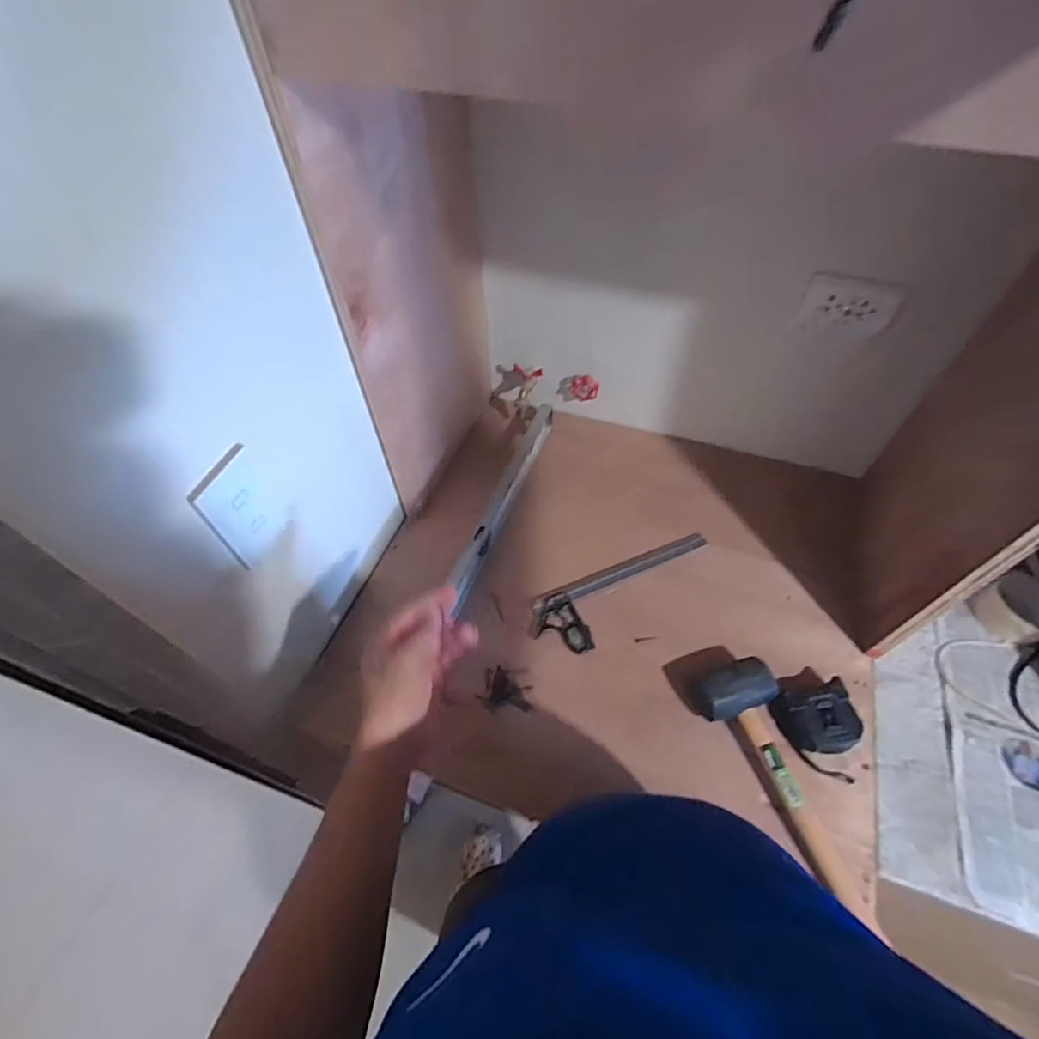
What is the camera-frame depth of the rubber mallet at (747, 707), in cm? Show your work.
Edges: (696, 679), (887, 943)
Actual size across the line of sight ≈ 38.4 cm
Size in the image = √((887 - 696)² + (943 - 679)²) = 326 px
Focal length ≈ 530 px
Depth = focal length × actual size / size in the image = 530 × 38.4 / 326 = 62.4 cm
